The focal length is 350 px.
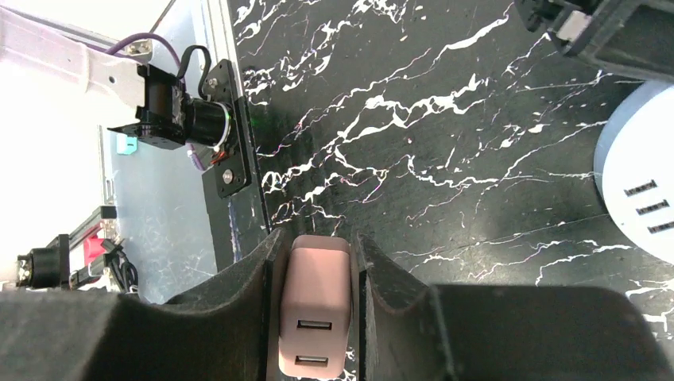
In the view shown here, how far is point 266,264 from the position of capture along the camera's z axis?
0.329ft

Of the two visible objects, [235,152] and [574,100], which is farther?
[235,152]

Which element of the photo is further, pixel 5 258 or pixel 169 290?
pixel 5 258

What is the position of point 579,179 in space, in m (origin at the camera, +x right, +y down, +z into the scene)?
(0.164, -0.010, 0.231)

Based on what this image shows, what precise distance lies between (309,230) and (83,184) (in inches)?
33.65

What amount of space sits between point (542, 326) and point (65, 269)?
1.145 meters

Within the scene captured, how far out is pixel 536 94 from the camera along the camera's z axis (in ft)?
0.817

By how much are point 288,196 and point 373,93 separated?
0.508ft

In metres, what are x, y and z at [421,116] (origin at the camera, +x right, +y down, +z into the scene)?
(0.075, -0.069, 0.306)

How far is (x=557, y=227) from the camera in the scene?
0.779 ft

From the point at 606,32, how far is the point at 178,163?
23.72 inches

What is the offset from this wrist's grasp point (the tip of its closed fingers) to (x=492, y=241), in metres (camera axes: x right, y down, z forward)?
(0.127, 0.019, 0.115)

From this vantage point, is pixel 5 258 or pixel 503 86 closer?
pixel 503 86

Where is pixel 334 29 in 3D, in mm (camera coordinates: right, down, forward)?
(-4, -180, 377)

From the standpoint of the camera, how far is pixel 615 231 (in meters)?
0.217

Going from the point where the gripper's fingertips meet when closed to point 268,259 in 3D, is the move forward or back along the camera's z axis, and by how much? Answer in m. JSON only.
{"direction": "back", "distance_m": 0.052}

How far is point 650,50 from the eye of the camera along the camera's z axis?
133mm

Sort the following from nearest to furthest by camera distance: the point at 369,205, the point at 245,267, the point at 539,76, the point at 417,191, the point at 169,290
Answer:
the point at 245,267 < the point at 539,76 < the point at 417,191 < the point at 369,205 < the point at 169,290

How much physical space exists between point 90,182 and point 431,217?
0.946 metres

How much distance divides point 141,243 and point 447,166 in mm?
638

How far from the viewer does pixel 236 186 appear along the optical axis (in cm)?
47.2

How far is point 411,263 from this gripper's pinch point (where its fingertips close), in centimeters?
17.9

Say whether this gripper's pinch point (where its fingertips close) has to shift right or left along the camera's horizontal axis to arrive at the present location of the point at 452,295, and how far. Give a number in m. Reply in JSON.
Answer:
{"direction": "right", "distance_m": 0.019}

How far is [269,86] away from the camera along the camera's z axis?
0.444m

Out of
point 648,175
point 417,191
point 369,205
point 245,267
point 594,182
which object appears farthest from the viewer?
point 369,205

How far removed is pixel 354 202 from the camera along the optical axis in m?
0.348

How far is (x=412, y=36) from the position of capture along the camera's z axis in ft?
1.033
